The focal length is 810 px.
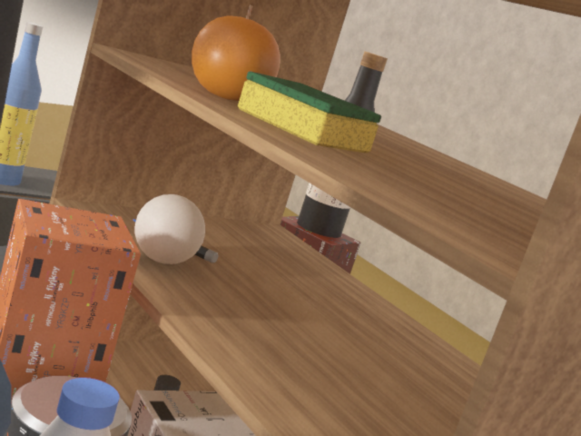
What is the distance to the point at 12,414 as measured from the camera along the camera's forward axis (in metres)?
0.49

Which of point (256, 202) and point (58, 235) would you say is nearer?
point (58, 235)

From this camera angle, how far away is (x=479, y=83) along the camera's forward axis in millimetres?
3813

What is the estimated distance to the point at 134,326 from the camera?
2.776 feet

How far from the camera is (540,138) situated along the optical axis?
3.51 meters

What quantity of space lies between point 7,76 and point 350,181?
0.19 meters

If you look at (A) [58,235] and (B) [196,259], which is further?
(B) [196,259]

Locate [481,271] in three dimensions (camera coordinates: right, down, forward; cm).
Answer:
(8.2, 2.3, 34.8)

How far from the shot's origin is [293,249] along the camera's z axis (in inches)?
32.44

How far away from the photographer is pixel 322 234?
3.356 ft

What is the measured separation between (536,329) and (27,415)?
303 mm

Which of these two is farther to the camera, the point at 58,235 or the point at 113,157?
the point at 113,157

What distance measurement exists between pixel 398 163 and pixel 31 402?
28.5 centimetres

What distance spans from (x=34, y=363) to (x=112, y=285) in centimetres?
7.3

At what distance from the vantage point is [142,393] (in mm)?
625

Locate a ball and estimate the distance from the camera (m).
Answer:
(170, 229), 0.636 m

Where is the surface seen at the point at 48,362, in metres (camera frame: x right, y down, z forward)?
(-0.161, 0.096, 0.542)

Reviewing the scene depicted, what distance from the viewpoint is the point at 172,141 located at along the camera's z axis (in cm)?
79.0
